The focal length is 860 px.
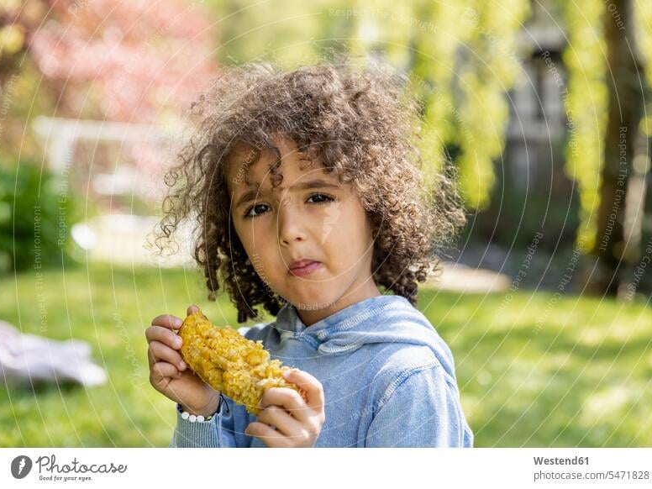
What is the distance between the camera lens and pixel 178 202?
1.45m

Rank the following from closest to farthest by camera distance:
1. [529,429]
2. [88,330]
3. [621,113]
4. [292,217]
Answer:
[292,217]
[529,429]
[88,330]
[621,113]

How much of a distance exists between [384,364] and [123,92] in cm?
472

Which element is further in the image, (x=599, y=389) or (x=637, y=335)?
(x=637, y=335)

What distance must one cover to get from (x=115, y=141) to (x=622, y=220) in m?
3.88

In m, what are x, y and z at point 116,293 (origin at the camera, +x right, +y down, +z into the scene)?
(-0.92, 0.21, 3.75)

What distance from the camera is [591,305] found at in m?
3.57

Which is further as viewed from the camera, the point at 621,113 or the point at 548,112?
the point at 548,112

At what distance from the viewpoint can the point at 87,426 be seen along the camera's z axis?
2134mm

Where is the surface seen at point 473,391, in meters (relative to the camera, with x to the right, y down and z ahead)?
(0.43, 0.43, 2.51)

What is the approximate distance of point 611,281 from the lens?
11.4 ft

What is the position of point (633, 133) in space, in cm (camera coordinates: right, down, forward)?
(133, -48, 371)

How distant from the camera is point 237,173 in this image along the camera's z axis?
4.02ft

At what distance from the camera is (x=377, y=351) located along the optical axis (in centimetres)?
115

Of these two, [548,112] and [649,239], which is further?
[548,112]

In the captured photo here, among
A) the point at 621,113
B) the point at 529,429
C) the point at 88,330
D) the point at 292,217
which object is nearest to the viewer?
the point at 292,217

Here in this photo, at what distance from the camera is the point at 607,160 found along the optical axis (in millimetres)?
3701

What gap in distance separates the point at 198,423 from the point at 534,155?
5.92 metres

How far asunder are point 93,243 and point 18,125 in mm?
1289

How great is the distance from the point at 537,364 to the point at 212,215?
1.74 metres

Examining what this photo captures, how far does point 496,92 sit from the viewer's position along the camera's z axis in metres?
3.86

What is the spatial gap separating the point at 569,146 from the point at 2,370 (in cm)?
271

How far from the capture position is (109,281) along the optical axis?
402cm
